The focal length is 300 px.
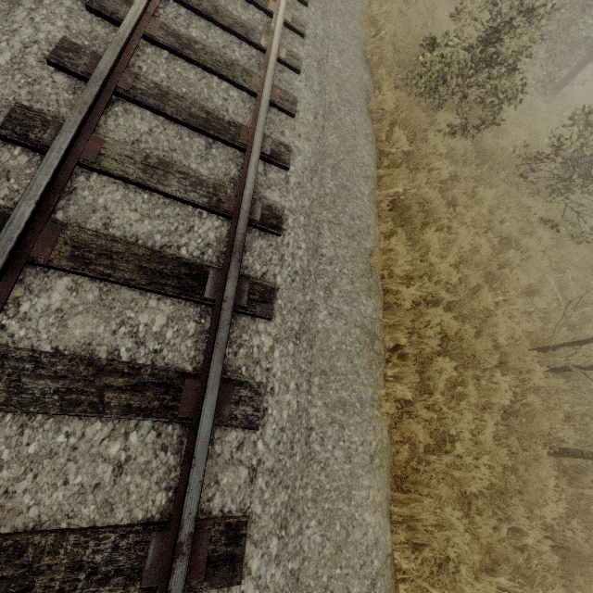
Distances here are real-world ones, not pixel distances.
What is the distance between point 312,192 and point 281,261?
127 centimetres

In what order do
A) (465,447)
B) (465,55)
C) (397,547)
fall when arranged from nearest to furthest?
(397,547) → (465,447) → (465,55)

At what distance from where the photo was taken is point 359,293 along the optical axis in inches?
150

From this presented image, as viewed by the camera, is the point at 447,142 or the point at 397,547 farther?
the point at 447,142

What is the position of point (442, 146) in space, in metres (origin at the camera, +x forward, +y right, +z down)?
(6.34, 3.12, -3.20)

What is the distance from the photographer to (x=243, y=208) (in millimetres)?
2949

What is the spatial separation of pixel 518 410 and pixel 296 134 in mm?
5945

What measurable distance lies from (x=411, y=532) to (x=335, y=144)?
17.0ft

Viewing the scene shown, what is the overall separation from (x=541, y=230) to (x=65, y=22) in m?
9.18

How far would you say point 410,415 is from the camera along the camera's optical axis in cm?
401

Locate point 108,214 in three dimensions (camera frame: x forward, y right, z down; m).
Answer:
(2.58, -1.63, -0.71)

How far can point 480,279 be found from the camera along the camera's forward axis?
5656 millimetres

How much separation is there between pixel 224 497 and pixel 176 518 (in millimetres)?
361

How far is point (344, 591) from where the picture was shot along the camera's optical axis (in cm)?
255

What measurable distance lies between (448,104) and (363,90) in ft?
12.6

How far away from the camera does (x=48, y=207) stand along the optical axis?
2.32 meters

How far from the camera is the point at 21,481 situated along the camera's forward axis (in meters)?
1.82

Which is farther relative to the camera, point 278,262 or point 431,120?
point 431,120

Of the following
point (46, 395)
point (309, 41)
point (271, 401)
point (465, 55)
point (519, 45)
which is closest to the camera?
point (46, 395)

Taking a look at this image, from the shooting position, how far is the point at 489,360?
4.45 metres

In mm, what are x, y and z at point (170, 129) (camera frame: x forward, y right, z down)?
(3158, -1347, -1781)

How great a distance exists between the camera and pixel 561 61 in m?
12.1
